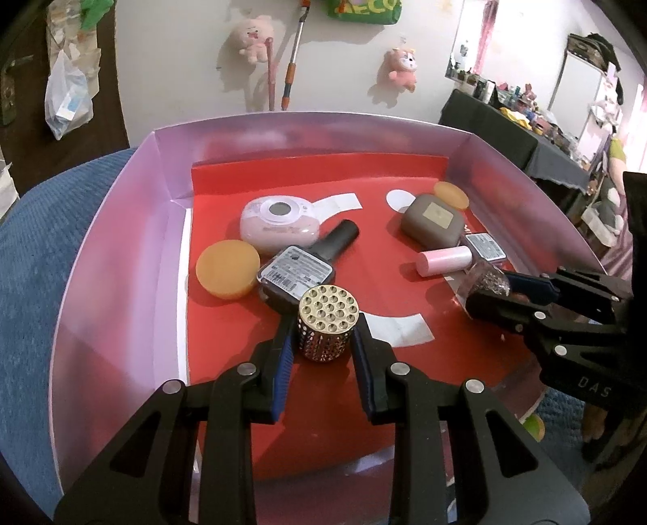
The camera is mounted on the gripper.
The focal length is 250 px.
- I'm wondering how far the surface at (x=135, y=302) is from the surface at (x=506, y=366).
1. 0.141 m
2. 0.230 m
- 2
- Which lies at a shorter distance from the camera: the surface at (x=421, y=177) or the surface at (x=390, y=360)?
1. the surface at (x=421, y=177)
2. the surface at (x=390, y=360)
- 2
- Looking from the camera, how much further away is the surface at (x=233, y=125) than the surface at (x=135, y=302)?
1. 0.050 m
2. 0.102 m
3. 0.035 m
4. 0.071 m
- 1
- Based on this photo, what's the distance between the surface at (x=354, y=309) and the surface at (x=233, y=107)?
1. 1.866 m
2. 1.268 m
3. 0.862 m
4. 0.586 m
- 2
